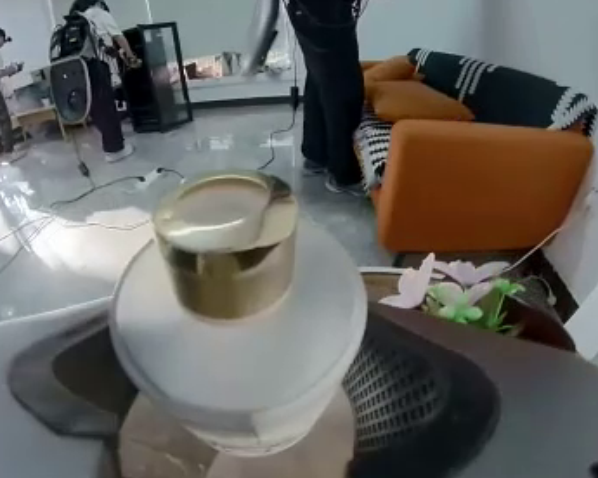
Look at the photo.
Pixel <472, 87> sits 40.7 inches from the camera.
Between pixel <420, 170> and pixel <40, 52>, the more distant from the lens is pixel <40, 52>.
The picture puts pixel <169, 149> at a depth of 73.0 inches.
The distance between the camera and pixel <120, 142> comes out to 66.3 inches.
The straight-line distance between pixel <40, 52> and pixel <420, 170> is 195.3 inches.
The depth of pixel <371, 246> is 42.2 inches.
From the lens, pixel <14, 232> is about 39.8 inches away.
